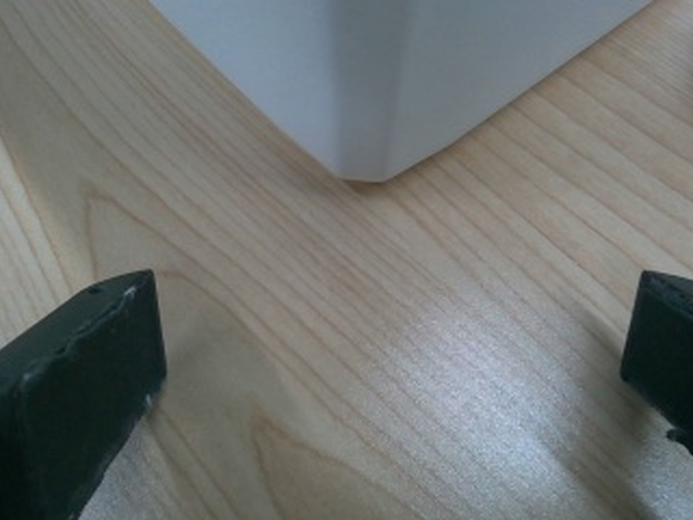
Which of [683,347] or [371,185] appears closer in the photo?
[683,347]

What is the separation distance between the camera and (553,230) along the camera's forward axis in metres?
0.11

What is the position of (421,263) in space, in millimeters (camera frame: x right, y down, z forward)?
(17, 1, 108)

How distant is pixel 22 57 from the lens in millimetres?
140

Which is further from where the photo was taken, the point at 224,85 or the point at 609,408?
the point at 224,85

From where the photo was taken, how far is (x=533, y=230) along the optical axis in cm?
11.1

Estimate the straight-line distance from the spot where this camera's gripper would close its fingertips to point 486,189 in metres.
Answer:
0.04

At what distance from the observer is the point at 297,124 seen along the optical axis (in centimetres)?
10.2

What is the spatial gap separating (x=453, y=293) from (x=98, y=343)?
2.76 inches

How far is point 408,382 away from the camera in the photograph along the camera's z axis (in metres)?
0.10

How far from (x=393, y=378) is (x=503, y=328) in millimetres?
26

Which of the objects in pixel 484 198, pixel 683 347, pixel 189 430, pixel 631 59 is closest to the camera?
pixel 683 347

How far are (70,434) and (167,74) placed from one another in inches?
4.26

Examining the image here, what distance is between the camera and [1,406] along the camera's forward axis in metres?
0.05

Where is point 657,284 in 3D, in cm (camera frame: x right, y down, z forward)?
(5.1, 0.4, 7.6)

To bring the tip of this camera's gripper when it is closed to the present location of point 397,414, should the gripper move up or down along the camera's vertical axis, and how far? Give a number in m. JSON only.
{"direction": "down", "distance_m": 0.024}

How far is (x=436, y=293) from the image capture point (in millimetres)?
104

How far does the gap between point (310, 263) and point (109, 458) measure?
0.182 ft

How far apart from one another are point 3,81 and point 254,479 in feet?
0.43

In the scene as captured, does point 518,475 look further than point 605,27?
No

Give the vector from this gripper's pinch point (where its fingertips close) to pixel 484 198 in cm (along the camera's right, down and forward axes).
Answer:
(2.4, -2.2, 0.3)

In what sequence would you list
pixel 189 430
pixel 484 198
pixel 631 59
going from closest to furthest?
pixel 189 430 → pixel 484 198 → pixel 631 59

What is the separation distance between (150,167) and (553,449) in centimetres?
11.3

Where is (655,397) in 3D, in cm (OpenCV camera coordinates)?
(5.2, 2.3, 7.8)

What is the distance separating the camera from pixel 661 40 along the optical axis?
5.48 inches

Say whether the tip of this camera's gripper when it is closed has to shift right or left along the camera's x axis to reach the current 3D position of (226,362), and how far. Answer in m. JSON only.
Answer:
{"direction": "left", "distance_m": 0.035}

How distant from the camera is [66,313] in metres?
0.07
